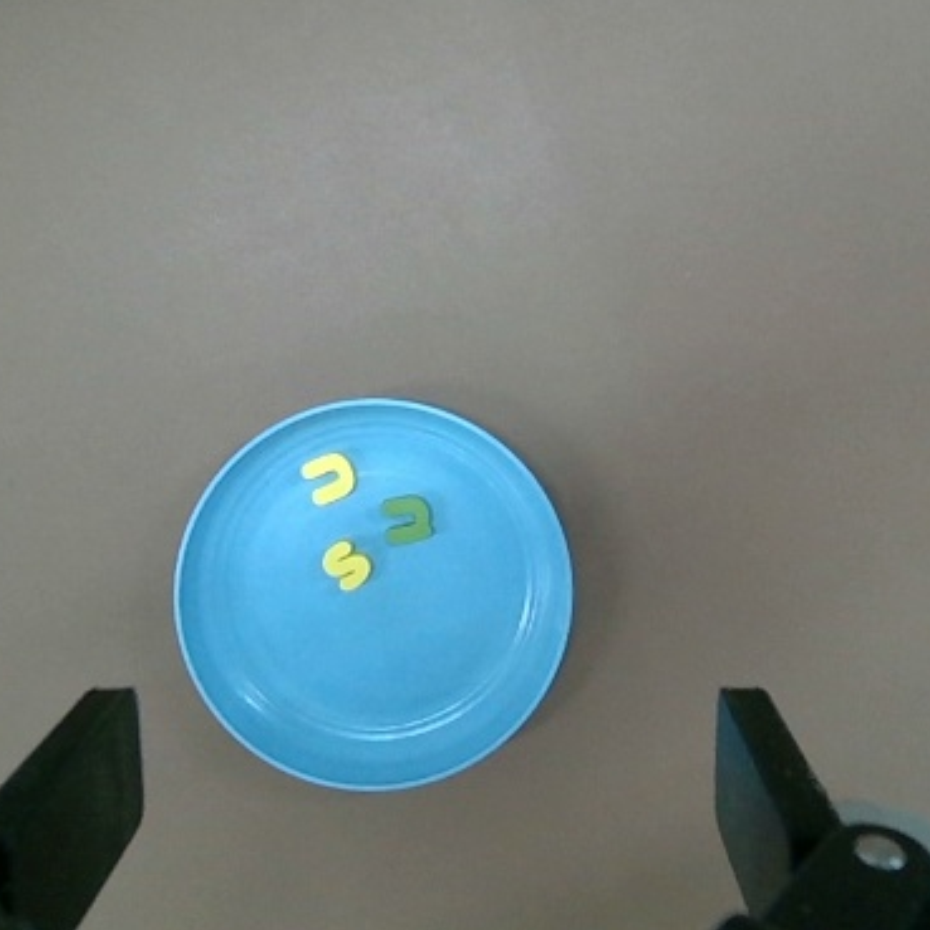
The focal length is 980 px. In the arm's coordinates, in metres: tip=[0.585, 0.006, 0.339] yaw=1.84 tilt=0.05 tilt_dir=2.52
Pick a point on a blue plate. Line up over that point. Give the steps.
Blue plate: pixel (371, 585)
Going straight down, the gripper lands at: (448, 428)
Offset right in the image ≈ -0.041 m
Offset up in the image ≈ -0.081 m
Image right, in the arm's axes = (cos(yaw), sin(yaw)) = (cos(1.84), sin(1.84)) = (-0.266, 0.964)
Image up, in the arm's axes = (-sin(yaw), cos(yaw)) = (-0.964, -0.266)
Move = offset right × image right + offset up × image up = -0.041 × (-0.266, 0.964) + (-0.081) × (-0.964, -0.266) = (0.089, -0.018) m
Goal = tip + move = (0.585, 0.006) + (0.089, -0.018) = (0.674, -0.012) m
Distance to move = √(0.089² + (-0.018)²) = 0.091 m
Lined up already (within 0.02 m)? 0.091 ≥ 0.02, so no
